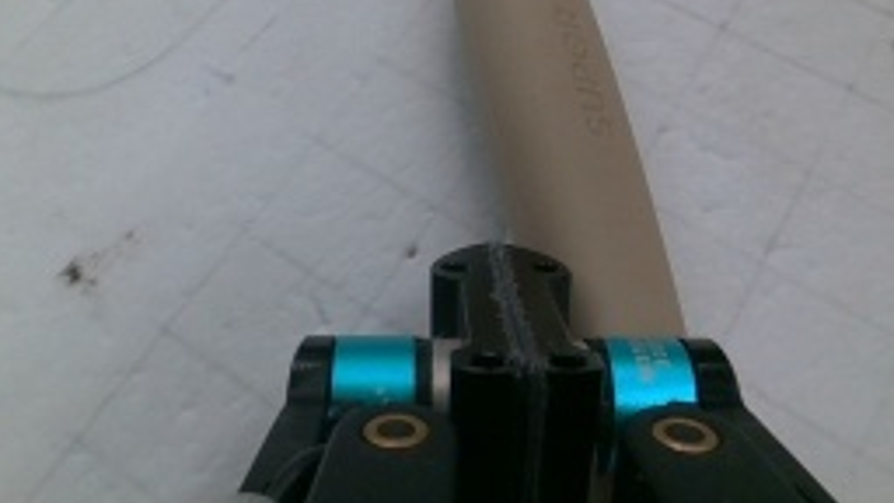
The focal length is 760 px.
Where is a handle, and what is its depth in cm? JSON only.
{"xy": [574, 190], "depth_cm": 9.1}
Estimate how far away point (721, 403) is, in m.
0.08
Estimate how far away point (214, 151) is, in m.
0.13
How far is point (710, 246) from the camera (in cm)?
11.9
